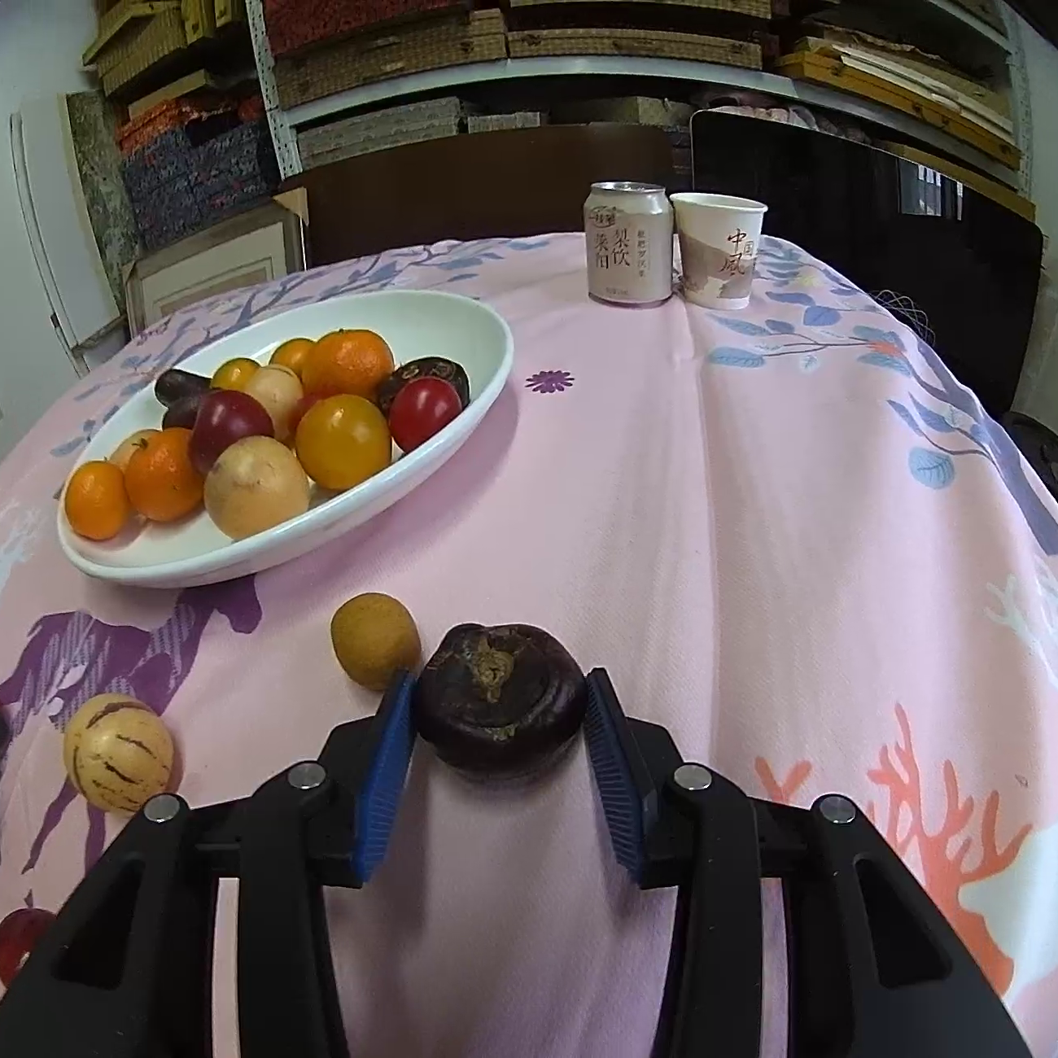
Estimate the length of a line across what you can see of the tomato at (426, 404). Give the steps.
Actual size: about 2.9 cm
Edge pixels: (390, 431), (452, 386)
Size in the image = sqrt((452 - 390)^2 + (431 - 386)^2) = 77 px
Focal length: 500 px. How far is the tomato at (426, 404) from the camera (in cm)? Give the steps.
Distance = focal length * actual size / size in the image = 500 * 2.9 / 77 = 18.8 cm
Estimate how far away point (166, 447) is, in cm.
18.2
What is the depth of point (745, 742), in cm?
11.1
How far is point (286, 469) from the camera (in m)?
0.16
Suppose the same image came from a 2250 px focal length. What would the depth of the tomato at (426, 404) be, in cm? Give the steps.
Distance = focal length * actual size / size in the image = 2250 * 2.9 / 77 = 84.7 cm
